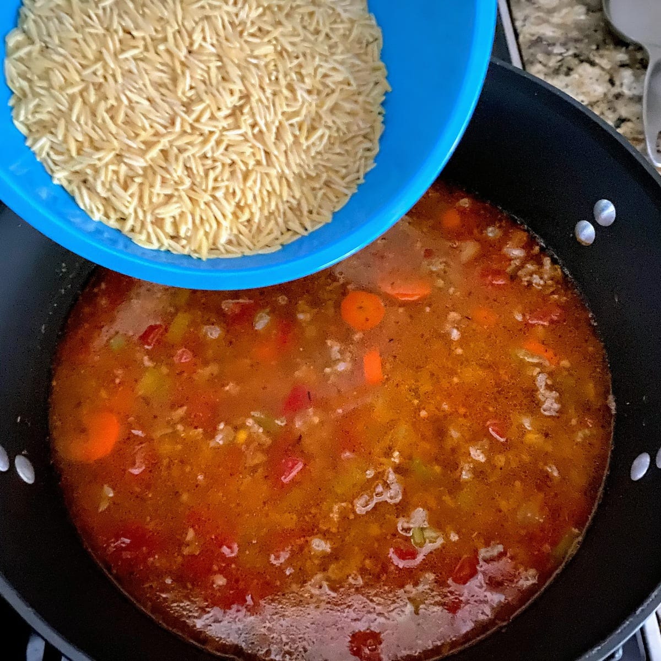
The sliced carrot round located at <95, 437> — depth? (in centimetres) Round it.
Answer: 47 centimetres
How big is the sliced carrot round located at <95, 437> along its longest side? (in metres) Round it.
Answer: 0.03 metres
